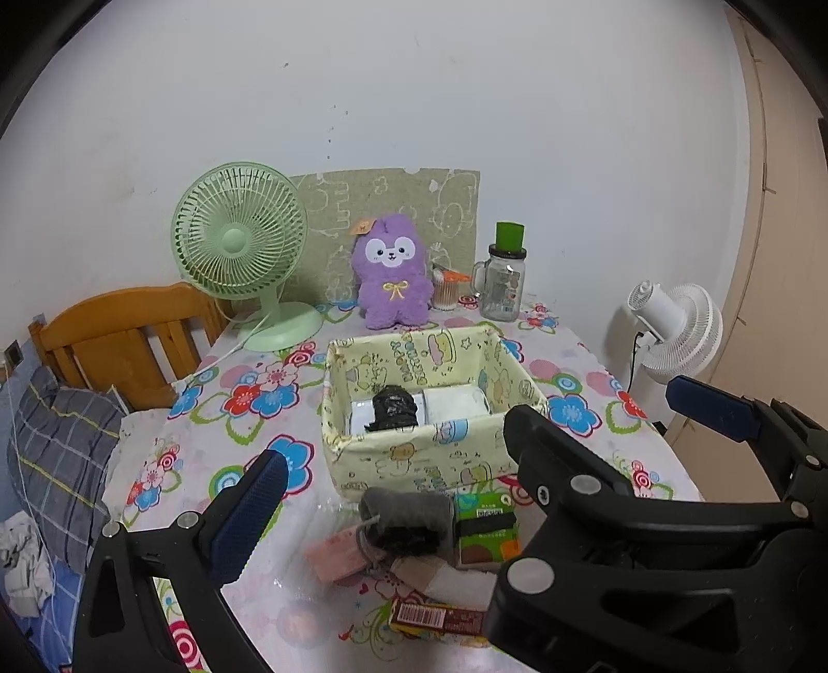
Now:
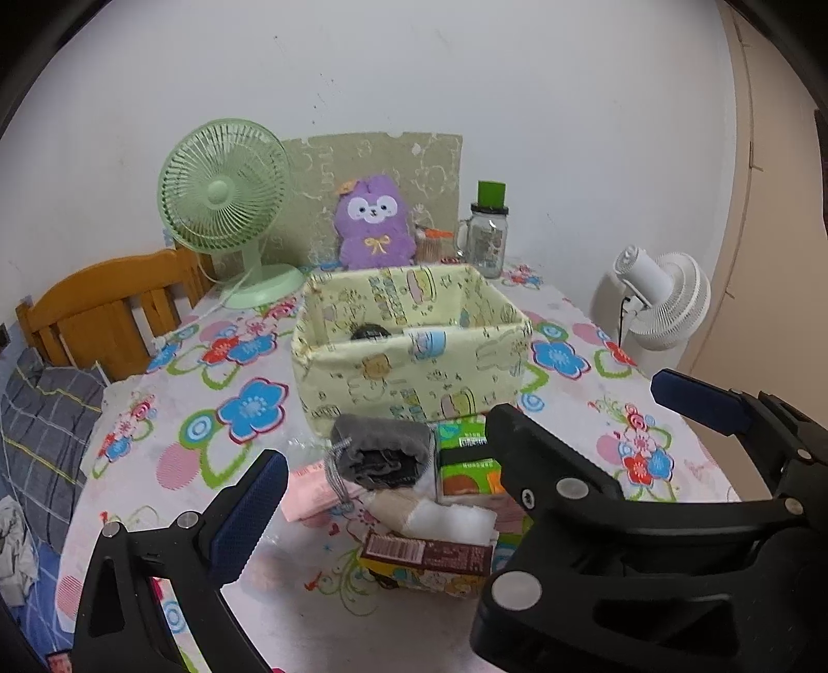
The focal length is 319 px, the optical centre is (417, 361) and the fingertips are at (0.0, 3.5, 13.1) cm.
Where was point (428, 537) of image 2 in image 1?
[448, 601]
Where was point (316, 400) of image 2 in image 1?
[346, 478]
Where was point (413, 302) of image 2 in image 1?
[433, 364]
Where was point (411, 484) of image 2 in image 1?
[432, 552]
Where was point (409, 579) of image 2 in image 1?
[431, 637]
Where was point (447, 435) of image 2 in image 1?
[466, 506]
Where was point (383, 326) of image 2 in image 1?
[405, 387]
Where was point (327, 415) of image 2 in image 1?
[355, 488]
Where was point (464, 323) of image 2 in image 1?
[483, 385]
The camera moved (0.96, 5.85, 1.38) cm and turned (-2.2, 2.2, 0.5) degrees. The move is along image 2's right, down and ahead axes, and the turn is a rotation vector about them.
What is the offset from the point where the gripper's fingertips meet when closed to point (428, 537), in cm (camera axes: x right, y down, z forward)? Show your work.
Same point in image 1: (448, 601)
Lens distortion: too large to triangulate
Estimated depth ≈ 19.4 cm
Right of the camera ≈ 0.7 cm
Down from the camera ≈ 11.9 cm
Offset = (right, down, depth) - fingertips = (0.7, 11.9, 19.4) - (0.0, 3.5, 13.1) = (0.7, 8.4, 6.3) cm
Between the fingers? no
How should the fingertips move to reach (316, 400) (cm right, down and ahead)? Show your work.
Same point in image 1: (346, 478)
Lens distortion: too large to triangulate
Estimated depth ≈ 23.9 cm
Right of the camera ≈ -7.9 cm
Down from the camera ≈ 3.0 cm
Offset = (right, down, depth) - fingertips = (-7.9, 3.0, 23.9) - (0.0, 3.5, 13.1) = (-7.9, -0.5, 10.8) cm
Between the fingers? no
